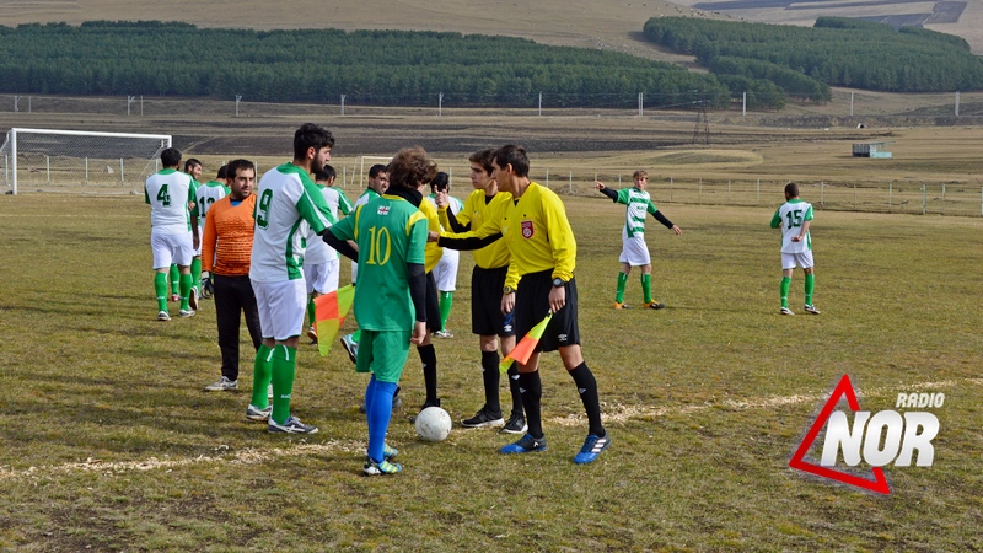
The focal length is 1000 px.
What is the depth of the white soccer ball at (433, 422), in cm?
769.9
